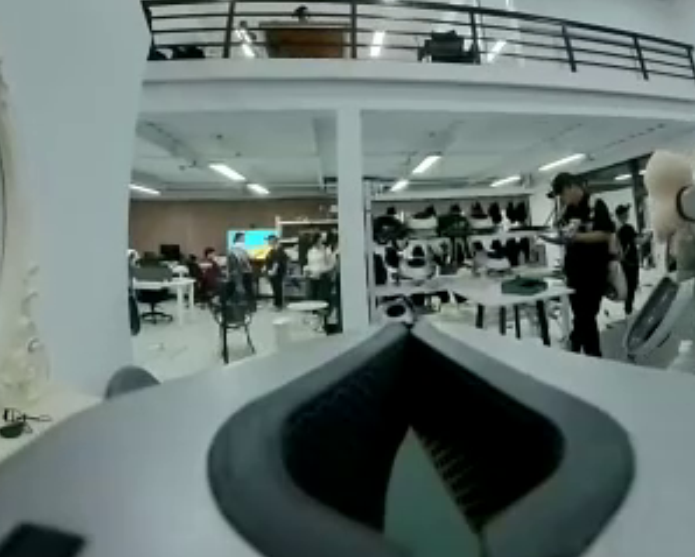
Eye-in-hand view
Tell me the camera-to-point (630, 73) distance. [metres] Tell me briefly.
Looks like 3.12 metres.
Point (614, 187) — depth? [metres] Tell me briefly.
5.11 metres from the camera.
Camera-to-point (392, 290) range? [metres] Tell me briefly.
Estimated at 3.20 metres.
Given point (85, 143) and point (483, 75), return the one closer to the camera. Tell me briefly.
Closer: point (85, 143)
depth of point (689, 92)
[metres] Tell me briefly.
Its depth is about 3.03 metres.
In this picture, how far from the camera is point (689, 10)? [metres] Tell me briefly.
Point (689, 10) sits about 2.81 metres away.
